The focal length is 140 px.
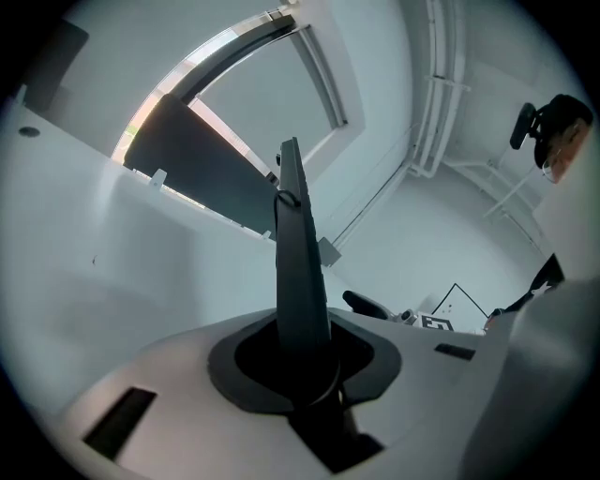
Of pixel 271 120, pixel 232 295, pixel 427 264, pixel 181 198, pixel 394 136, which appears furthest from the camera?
pixel 427 264

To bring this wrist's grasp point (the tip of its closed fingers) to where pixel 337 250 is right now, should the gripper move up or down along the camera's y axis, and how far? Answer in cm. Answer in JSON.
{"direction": "down", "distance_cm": 8.9}

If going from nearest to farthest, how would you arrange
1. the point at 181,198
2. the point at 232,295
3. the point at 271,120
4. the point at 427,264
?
1. the point at 232,295
2. the point at 181,198
3. the point at 271,120
4. the point at 427,264

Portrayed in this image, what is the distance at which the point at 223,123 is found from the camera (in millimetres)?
497

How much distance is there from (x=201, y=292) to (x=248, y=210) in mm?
438

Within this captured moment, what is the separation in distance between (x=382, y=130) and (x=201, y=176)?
133.7 cm

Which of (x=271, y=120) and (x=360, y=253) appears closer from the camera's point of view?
(x=271, y=120)

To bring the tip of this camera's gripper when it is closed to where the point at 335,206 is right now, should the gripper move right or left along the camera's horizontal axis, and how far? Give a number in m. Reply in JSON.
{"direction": "right", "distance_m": 0.308}

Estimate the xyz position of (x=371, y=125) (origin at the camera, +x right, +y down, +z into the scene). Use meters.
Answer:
(0.528, -0.840, 0.800)

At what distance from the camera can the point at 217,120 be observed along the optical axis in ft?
1.59

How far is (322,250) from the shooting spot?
4.382 ft

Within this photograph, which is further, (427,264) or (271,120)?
(427,264)

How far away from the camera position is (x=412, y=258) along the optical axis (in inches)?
62.39

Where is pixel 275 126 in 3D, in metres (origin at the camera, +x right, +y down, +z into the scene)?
(-0.133, -0.620, 0.643)

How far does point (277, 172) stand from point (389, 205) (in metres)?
1.75

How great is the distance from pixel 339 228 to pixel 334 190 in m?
0.64

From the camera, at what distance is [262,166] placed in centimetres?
87.5

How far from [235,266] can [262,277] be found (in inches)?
4.00

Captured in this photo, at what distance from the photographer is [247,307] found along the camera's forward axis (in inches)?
10.93

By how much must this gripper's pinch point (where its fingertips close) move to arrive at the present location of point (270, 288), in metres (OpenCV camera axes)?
(-0.097, 0.097, 0.306)

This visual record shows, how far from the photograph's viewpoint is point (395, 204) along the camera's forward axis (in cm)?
180.0

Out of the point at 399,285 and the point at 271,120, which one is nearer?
the point at 271,120

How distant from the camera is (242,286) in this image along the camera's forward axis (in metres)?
0.32

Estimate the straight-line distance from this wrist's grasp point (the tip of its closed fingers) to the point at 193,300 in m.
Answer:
0.21

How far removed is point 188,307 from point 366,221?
1976mm

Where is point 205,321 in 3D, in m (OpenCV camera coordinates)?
(-0.147, 0.128, 0.180)

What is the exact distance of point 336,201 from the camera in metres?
1.16
